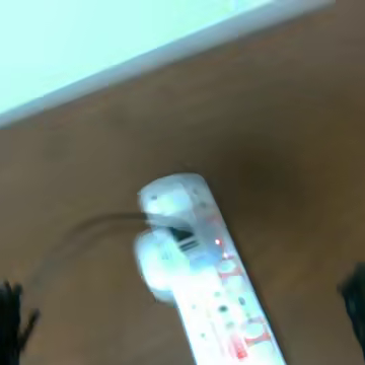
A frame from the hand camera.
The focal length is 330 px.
Input: In gripper-forward terms, how far away is the socket seen at (219,295) from the tips (centimeters)?
Output: approx. 14.1 cm
Input: need to line the fingers up with the socket seen at (219,295), which way, left or right?
Output: right
